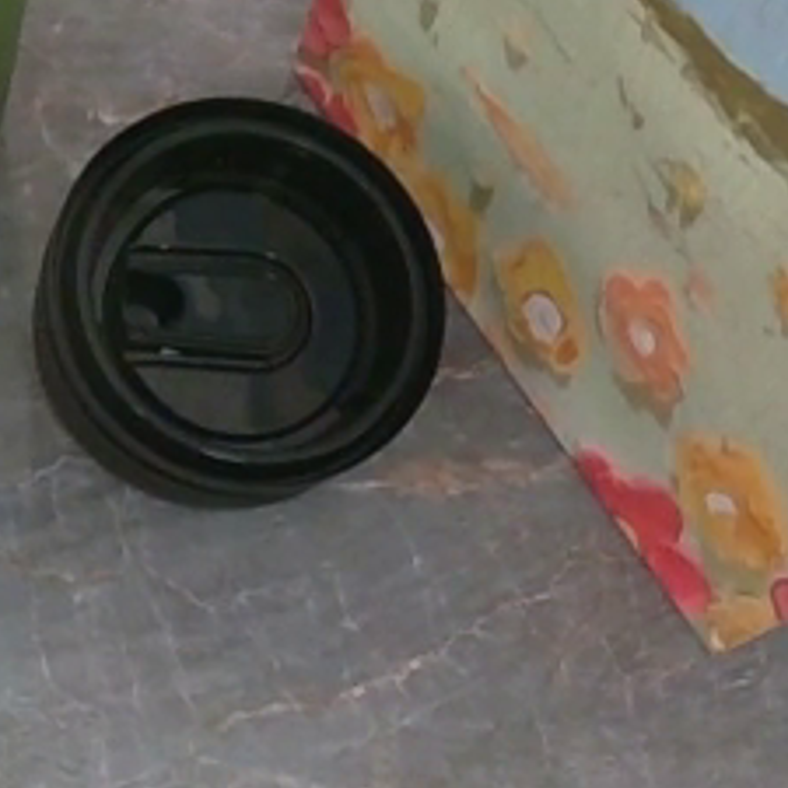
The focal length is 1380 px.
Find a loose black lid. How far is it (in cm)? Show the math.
Position in the image: (236, 306)
Opposite edges: (36, 302), (446, 302)
Apparent size = 446 − 36 = 410 px
Real size ≈ 9.2 cm
Distance from the camera = focal length × real size ÷ apparent size = 1380 × 9.2 ÷ 410 = 31.0 cm
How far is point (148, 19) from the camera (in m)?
0.395
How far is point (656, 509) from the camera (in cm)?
36.7
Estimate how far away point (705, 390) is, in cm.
32.9
